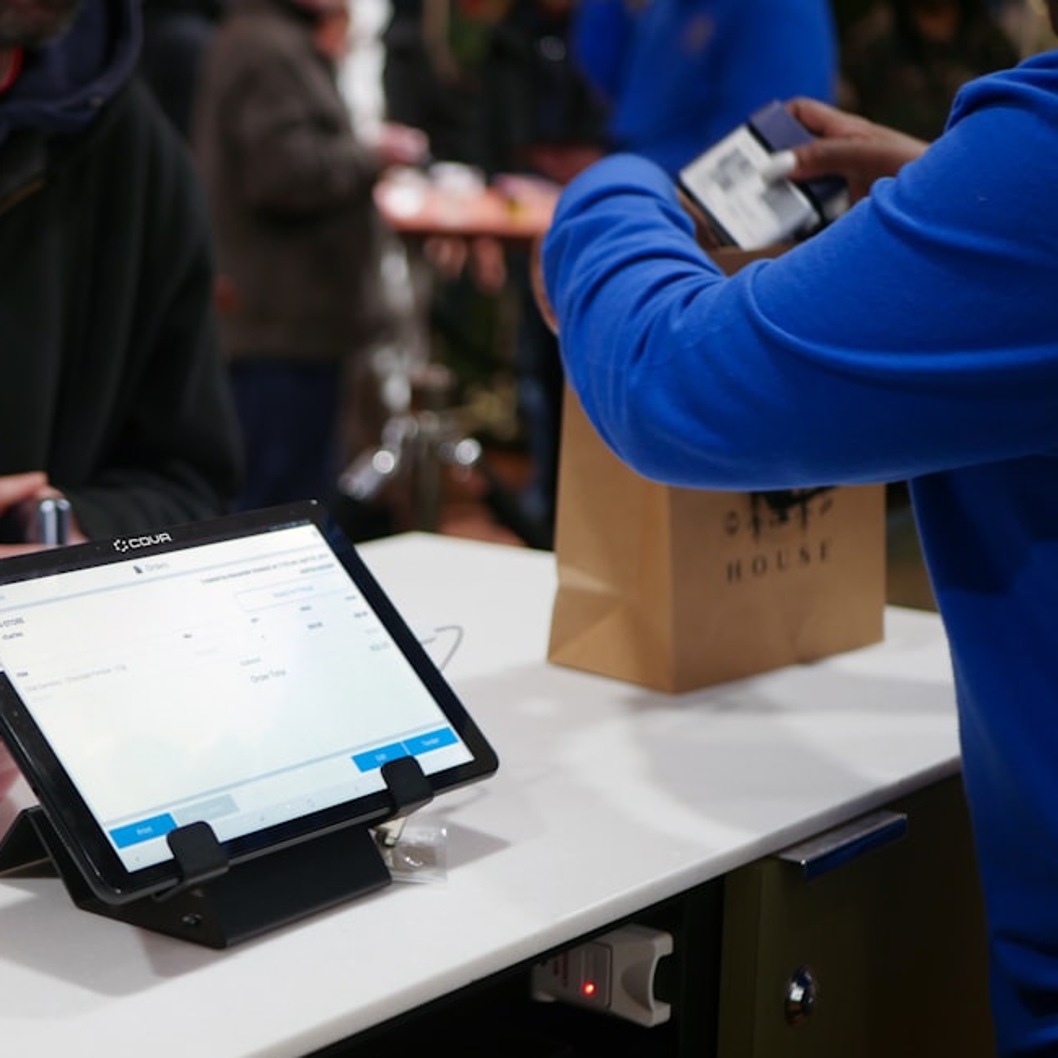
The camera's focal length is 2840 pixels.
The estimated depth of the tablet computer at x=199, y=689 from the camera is 139 cm.
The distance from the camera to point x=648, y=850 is 146 cm.
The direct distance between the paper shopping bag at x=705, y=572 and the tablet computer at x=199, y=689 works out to 44 cm.
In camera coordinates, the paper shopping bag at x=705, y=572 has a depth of 171 cm.
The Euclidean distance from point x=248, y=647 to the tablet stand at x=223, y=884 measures 13 cm.
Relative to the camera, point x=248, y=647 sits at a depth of 142 cm.
